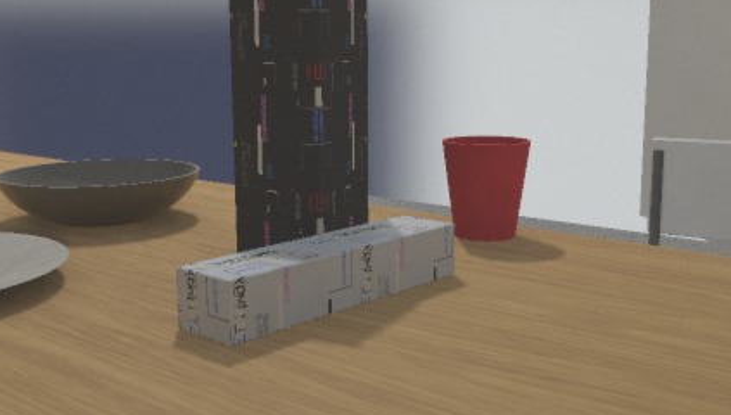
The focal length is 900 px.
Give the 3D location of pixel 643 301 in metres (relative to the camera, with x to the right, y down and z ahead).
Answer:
(0.170, 0.057, 0.552)

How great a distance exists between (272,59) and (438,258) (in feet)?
0.59

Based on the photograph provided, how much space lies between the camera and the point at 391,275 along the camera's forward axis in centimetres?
56.6

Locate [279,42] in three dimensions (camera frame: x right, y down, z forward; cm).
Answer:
(-6.0, -11.4, 61.6)

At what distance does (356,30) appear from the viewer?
2.138ft

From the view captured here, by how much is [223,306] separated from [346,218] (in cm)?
20.3

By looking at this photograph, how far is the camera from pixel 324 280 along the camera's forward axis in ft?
1.71

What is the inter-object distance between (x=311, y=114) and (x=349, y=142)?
0.168 ft

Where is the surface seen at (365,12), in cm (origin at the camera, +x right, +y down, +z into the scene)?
(0.0, -14.4, 66.2)

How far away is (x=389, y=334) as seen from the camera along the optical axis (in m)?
0.49

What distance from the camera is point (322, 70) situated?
611mm

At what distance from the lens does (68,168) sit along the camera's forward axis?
0.88m

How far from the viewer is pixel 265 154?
0.64 meters

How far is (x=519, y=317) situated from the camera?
1.712ft

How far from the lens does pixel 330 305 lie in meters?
0.53
